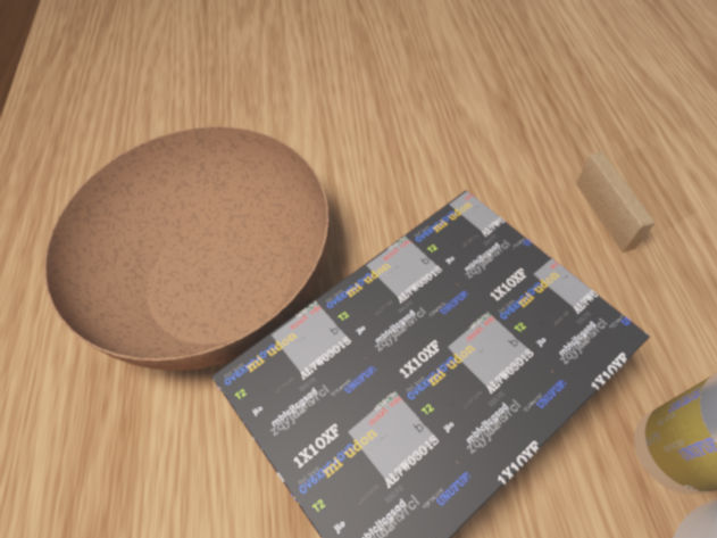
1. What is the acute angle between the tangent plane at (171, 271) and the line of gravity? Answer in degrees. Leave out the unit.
90
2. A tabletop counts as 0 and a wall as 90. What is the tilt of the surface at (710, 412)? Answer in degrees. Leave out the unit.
90
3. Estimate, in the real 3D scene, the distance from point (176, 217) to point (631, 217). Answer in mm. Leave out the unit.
338
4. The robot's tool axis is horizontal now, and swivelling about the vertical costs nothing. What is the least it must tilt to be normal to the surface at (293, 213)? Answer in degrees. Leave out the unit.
42
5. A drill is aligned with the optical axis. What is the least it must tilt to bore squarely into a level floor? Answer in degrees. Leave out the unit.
31
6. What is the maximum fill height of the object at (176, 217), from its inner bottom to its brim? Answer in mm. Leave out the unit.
64
